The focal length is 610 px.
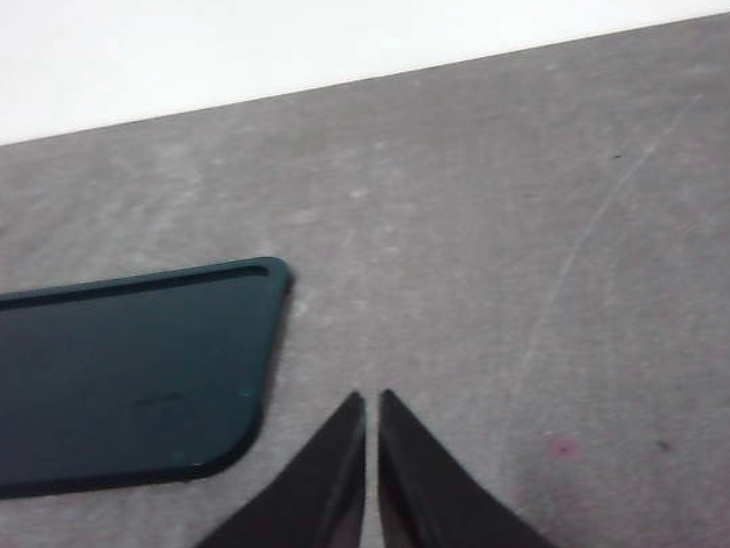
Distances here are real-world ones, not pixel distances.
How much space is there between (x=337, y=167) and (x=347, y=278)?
0.165m

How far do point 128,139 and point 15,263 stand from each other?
238mm

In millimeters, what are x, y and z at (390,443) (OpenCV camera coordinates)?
(4, 27, 99)

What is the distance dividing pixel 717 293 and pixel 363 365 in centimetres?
17.7

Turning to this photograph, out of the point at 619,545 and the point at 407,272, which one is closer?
the point at 619,545

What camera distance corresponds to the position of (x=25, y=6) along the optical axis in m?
0.653

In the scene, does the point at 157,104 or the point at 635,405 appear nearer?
the point at 635,405

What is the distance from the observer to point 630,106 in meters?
0.497

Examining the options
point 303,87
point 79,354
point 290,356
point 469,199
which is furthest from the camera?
point 303,87

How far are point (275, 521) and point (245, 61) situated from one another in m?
0.670

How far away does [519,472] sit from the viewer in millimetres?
242

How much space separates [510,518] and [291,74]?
66.6 cm

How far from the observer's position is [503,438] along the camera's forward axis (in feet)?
0.840

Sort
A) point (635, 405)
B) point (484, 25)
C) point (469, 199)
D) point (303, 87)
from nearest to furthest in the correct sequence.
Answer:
point (635, 405)
point (469, 199)
point (484, 25)
point (303, 87)

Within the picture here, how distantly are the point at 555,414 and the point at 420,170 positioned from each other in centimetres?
26.0

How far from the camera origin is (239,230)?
453 millimetres

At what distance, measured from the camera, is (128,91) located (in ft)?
2.307

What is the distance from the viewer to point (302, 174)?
512 mm

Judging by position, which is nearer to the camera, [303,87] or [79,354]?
[79,354]

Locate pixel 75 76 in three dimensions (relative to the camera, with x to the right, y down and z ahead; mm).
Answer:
(-327, -223, 695)

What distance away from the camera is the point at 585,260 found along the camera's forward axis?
34.3 cm

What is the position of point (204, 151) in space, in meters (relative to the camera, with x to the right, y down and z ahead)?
(-0.158, -0.121, 0.603)

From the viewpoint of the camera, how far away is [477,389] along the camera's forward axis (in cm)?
28.1
